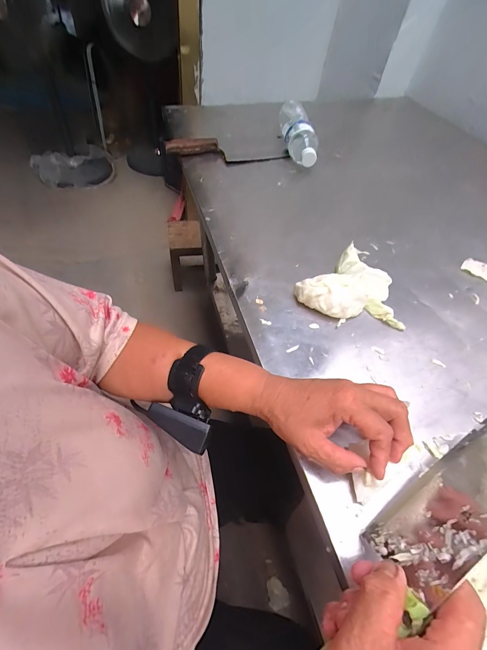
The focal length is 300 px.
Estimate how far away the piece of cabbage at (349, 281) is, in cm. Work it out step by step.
Endpoints: (295, 284), (390, 284)
Real span ≈ 13.3 cm
Apparent span = 390 - 295 = 95 px
Depth = focal length × real span / apparent span = 300 × 13.3 / 95 = 42.0 cm
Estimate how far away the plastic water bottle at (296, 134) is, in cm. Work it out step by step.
Endpoints: (286, 102), (311, 167)
Real span ≈ 16.9 cm
Apparent span = √((311 - 286)² + (167 - 102)²) = 70 px
Depth = focal length × real span / apparent span = 300 × 16.9 / 70 = 72.4 cm
